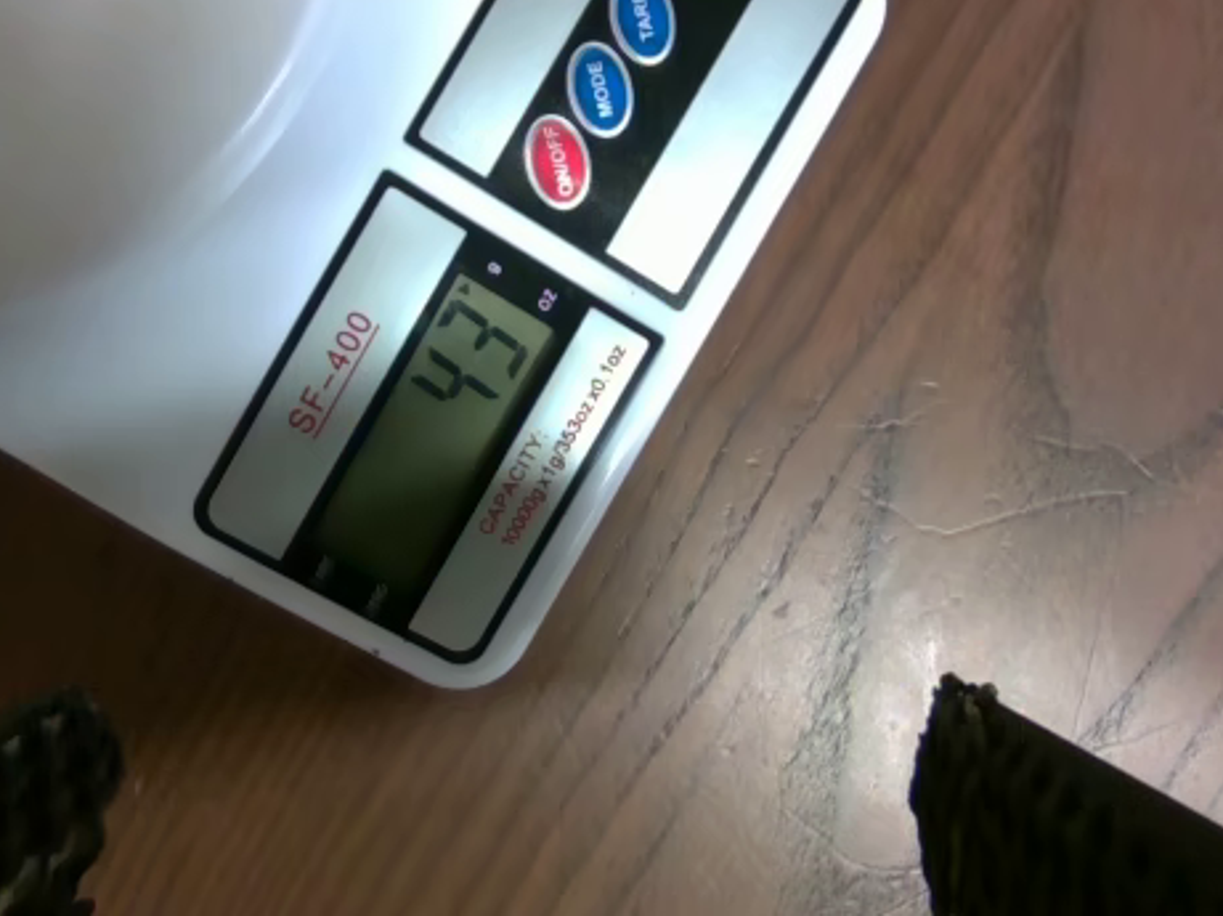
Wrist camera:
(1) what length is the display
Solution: approx. 5.2 cm
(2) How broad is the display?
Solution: approx. 2.0 cm
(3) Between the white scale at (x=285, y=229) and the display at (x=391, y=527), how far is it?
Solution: approx. 5.3 cm
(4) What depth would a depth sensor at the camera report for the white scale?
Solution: approx. 14.2 cm
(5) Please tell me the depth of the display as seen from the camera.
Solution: approx. 14.8 cm
